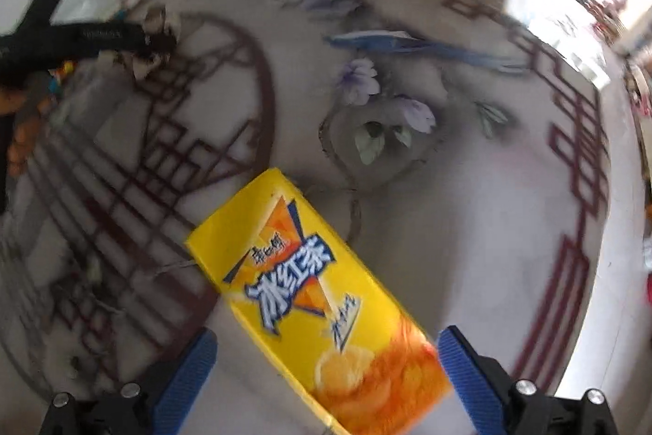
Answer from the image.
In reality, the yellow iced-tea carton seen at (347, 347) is 5.6 cm wide.
